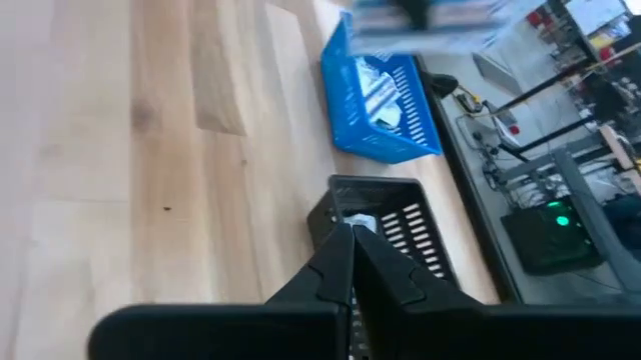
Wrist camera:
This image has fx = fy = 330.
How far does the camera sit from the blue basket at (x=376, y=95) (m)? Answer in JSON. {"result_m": 0.341}
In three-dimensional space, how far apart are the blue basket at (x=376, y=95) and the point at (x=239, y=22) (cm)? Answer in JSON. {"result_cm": 15.3}
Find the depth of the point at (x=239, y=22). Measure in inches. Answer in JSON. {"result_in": 12.4}
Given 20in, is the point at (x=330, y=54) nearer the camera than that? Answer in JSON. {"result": true}
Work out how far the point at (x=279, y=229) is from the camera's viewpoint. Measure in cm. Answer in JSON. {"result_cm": 24.5}
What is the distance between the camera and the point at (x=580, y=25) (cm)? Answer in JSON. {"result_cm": 286.9}
